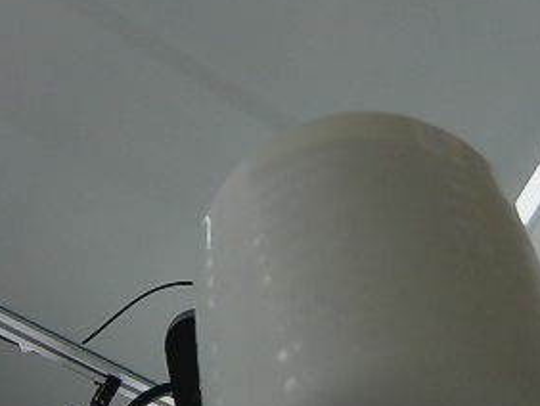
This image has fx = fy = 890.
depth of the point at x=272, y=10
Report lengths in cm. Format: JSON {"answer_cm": 238}
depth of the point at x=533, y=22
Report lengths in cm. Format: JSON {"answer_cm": 240}
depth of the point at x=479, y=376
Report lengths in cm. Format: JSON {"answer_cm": 12}
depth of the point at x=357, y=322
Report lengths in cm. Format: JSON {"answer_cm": 13}
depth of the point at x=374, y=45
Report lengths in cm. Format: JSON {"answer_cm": 240}
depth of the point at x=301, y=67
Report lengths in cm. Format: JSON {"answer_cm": 241}
